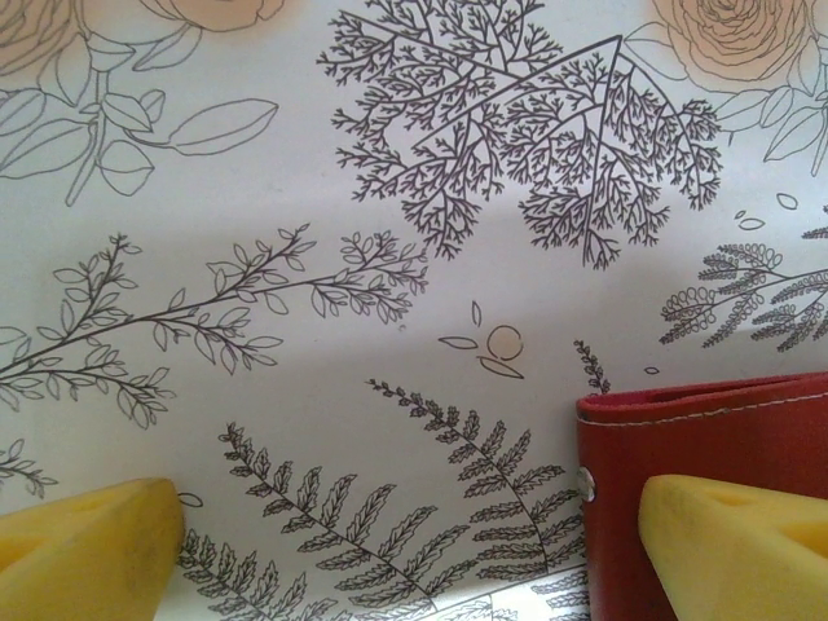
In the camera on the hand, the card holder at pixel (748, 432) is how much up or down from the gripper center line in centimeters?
up: 0.9
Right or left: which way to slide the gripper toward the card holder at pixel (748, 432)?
right
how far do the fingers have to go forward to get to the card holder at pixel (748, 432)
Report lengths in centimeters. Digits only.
0.7
